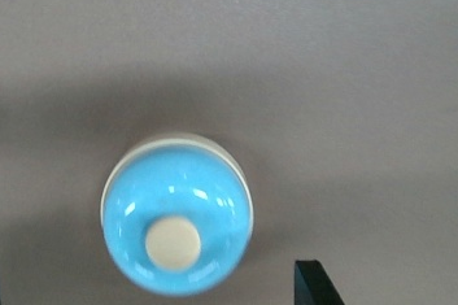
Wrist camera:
the blue bell @ 177,217 grasp width (inches) = 2.3
